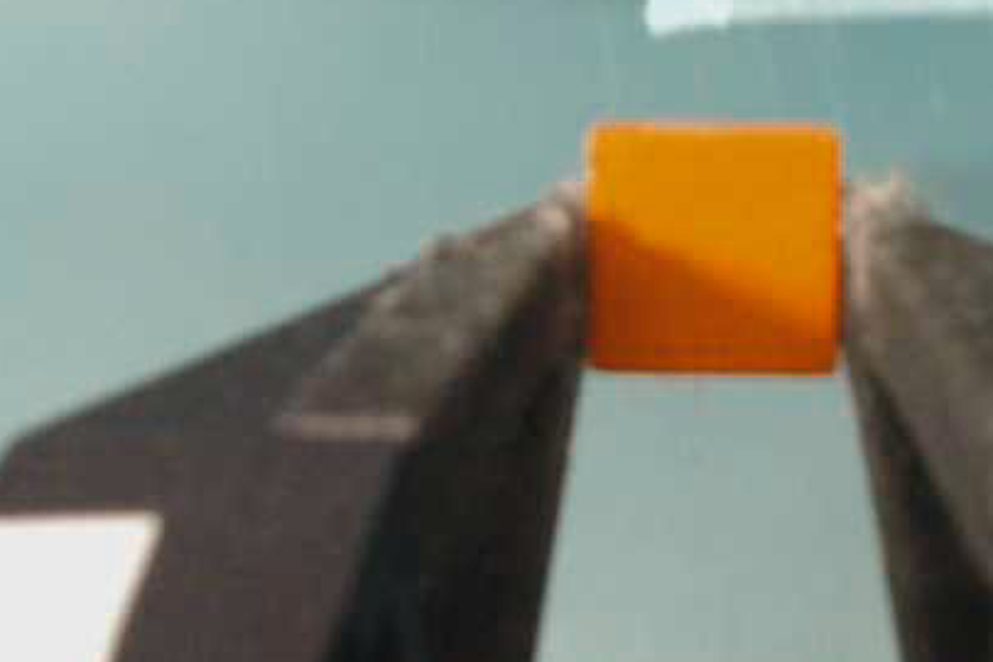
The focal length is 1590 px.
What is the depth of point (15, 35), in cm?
23.4
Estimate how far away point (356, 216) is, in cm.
23.7
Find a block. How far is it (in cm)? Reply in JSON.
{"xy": [714, 243], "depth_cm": 15.0}
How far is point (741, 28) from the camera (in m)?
0.233
